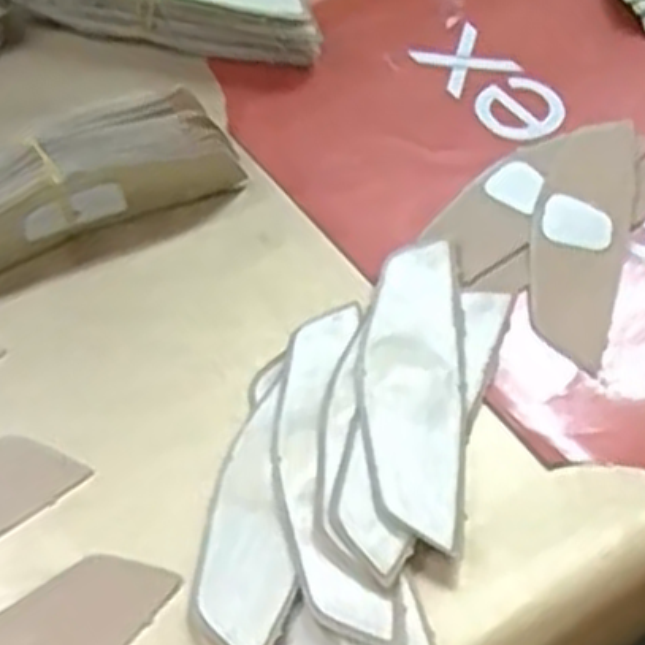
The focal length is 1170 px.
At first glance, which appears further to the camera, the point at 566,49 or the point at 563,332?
the point at 566,49

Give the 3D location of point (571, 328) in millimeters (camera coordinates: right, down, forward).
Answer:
(128, 3, 596)

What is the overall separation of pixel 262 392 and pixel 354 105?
20.1 centimetres

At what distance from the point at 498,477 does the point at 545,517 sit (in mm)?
28

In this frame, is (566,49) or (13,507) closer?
(13,507)

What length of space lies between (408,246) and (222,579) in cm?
19.9

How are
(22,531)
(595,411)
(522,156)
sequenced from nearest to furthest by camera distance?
(22,531)
(595,411)
(522,156)

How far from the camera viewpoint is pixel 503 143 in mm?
663

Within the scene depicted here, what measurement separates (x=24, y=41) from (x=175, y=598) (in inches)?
13.46

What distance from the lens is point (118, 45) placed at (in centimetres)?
66.4

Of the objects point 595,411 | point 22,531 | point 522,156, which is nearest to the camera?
point 22,531

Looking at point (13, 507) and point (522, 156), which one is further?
point (522, 156)

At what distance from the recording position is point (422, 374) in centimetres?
56.4

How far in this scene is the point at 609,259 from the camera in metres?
0.621

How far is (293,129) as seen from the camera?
0.655 meters

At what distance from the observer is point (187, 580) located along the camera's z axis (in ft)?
1.652

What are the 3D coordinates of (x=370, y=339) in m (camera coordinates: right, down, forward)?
(0.023, 0.008, 0.568)

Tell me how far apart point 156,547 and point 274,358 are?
0.108 meters

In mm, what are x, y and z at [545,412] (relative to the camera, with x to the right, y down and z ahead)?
(109, 44, 567)

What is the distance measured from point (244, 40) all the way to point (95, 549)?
305 mm

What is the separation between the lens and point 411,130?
0.662 m

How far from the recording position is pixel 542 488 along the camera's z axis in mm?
542

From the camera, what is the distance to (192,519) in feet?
1.708
